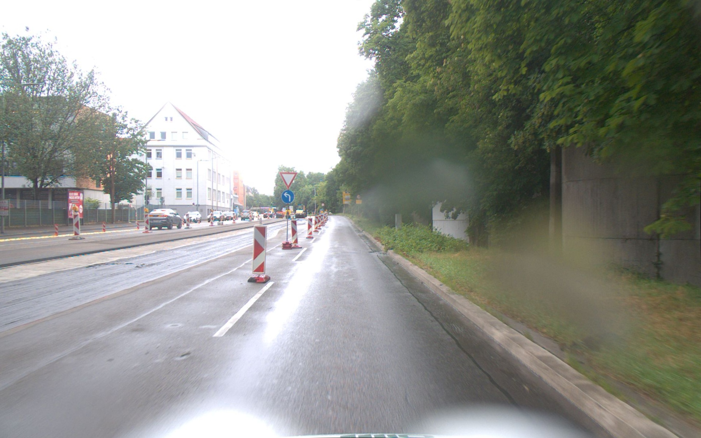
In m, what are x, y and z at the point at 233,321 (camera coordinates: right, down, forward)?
(-1.76, 1.44, 8.48)

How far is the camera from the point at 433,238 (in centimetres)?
2214

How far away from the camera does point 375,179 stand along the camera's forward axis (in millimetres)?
51511

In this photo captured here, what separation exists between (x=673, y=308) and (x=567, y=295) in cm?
143

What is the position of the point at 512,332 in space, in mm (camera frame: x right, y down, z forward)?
(1888, 1351, 7145)

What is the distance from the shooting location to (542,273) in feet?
38.6

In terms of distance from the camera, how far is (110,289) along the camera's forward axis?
39.2 feet

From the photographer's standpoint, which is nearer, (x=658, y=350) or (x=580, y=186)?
(x=658, y=350)

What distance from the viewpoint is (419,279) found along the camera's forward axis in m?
15.1

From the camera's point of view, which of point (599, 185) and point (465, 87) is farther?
point (465, 87)

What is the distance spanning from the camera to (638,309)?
819 cm

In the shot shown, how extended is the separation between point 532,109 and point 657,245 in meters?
4.47

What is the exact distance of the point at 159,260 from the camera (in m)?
19.4

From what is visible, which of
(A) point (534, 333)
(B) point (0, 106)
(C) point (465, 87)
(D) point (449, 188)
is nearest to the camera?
(A) point (534, 333)

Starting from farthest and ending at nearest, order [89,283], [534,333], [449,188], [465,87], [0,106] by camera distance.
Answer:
1. [0,106]
2. [449,188]
3. [465,87]
4. [89,283]
5. [534,333]

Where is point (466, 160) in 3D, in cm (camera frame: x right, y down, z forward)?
(384, -182, 2048)

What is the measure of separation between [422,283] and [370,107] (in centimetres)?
3370

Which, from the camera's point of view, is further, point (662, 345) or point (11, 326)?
point (11, 326)

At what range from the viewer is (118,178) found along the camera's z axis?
234 ft

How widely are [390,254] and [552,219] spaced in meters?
6.23

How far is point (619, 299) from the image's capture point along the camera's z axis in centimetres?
882

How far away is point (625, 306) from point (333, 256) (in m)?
13.9

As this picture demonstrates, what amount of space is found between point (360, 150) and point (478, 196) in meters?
27.3
